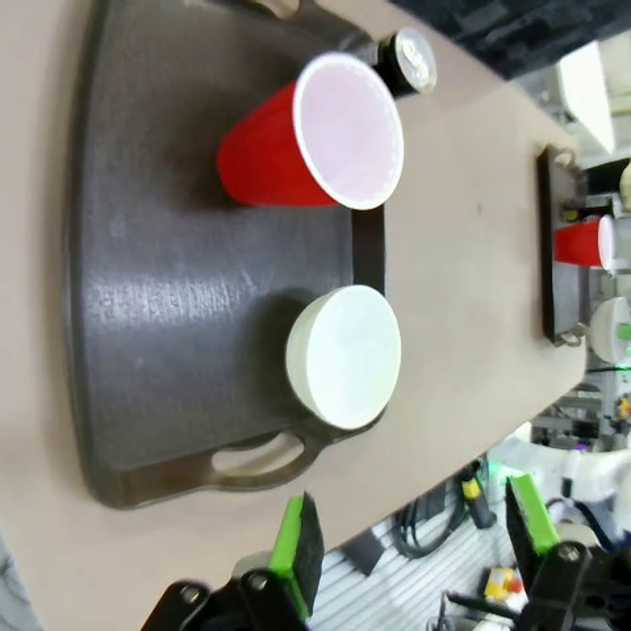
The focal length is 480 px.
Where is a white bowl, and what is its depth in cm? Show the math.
Location: (343, 355)
Endpoints: (343, 287), (343, 430)
Span in pixels = 430 - 287 = 143 px
True span ≈ 11.4 cm
Distance from the camera = focal length * true span / span in pixels = 480 * 11.4 / 143 = 38.3 cm
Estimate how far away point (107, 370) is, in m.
0.280
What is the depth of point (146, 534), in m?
0.302
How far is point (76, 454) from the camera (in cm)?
26.2
